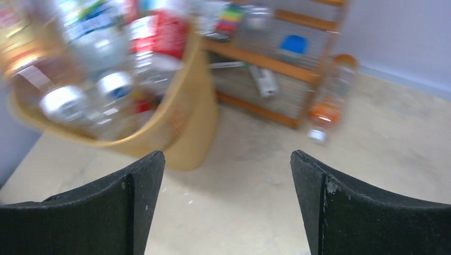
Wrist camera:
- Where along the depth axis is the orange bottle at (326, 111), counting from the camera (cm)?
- Approx. 49.0 cm.
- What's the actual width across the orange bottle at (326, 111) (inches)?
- Approx. 2.3 in.
